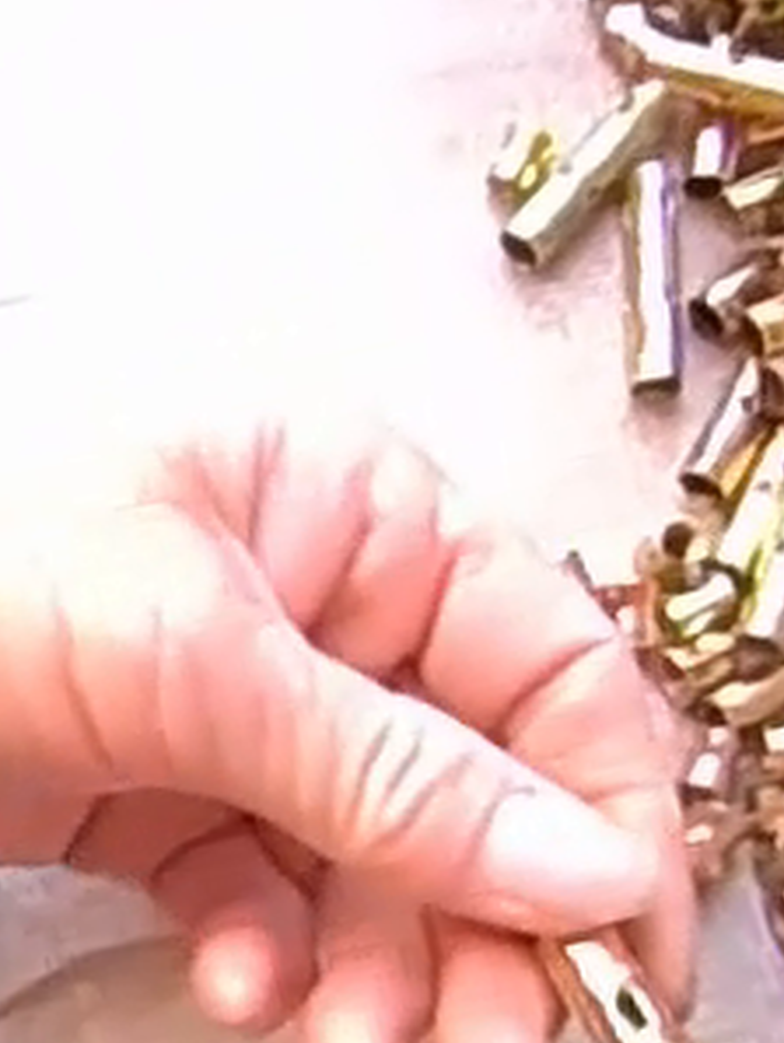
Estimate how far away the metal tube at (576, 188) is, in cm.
36.7
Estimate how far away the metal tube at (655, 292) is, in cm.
36.2
